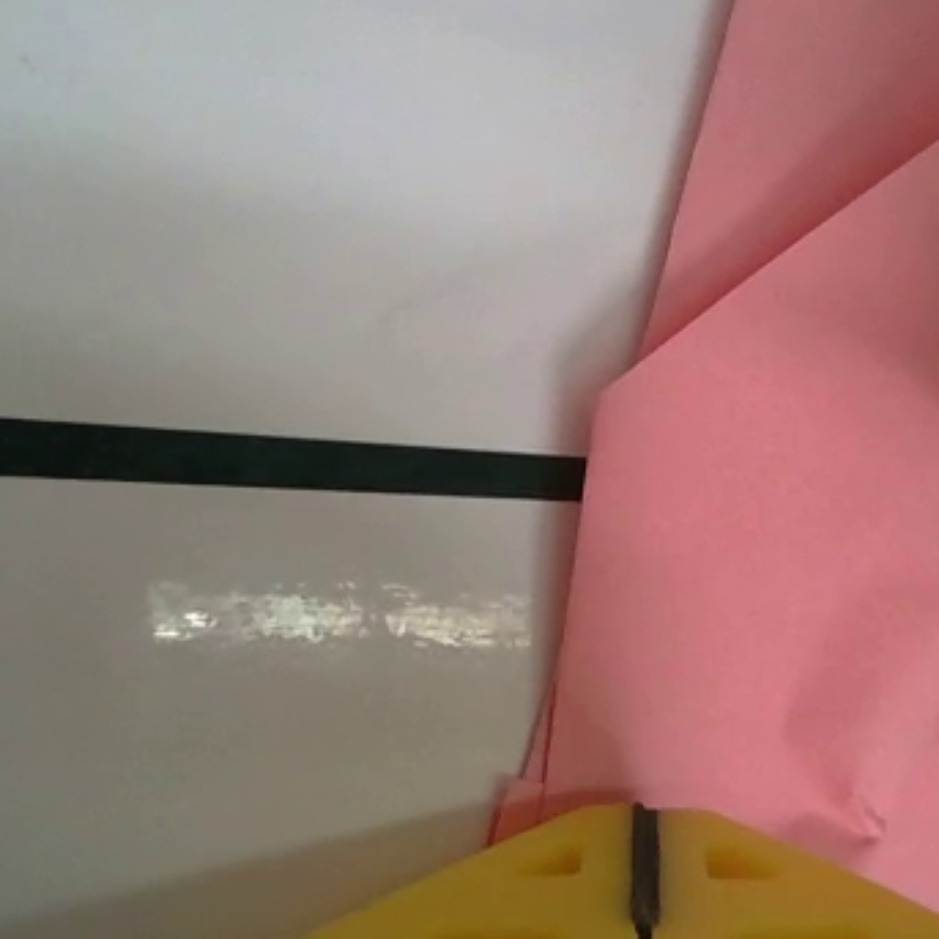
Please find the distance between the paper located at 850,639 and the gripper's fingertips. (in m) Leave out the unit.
0.032
